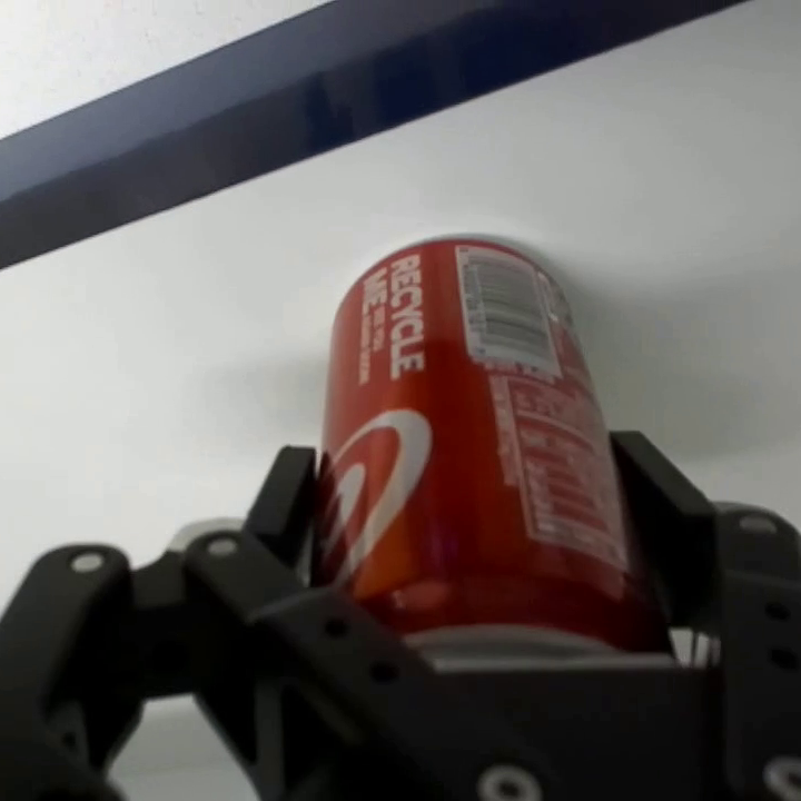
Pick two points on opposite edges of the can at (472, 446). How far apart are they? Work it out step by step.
Actual span ~ 5.2 cm
Edges: (321, 450), (609, 444)
Apparent span = sqrt((609 - 321)**2 + (450 - 444)**2) = 288 px
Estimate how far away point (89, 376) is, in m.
0.209
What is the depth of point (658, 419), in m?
0.219
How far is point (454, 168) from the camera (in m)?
0.166
